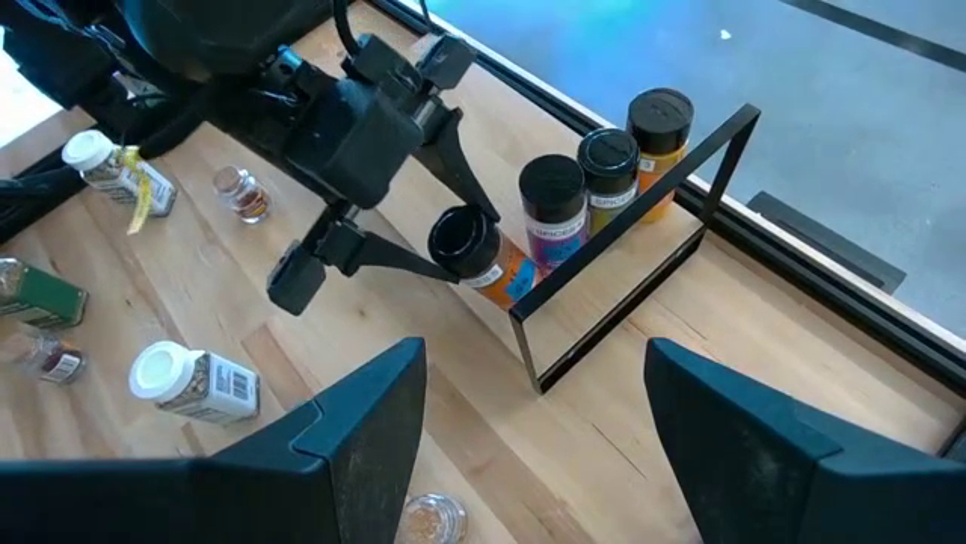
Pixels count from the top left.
Prompt: Would choosing the white-lidded jar at 199,386 be an error if the request was for whichever of the white-lidded jar at 199,386 and the black-lidded jar at 609,151 is further right in the image?
[A] yes
[B] no
Response: A

Prompt: If the black-lidded jar at 609,151 is going to bump into the white-lidded jar at 199,386 by moving sideways, it has to move which way in the picture, right or left?
[A] right
[B] left
Response: B

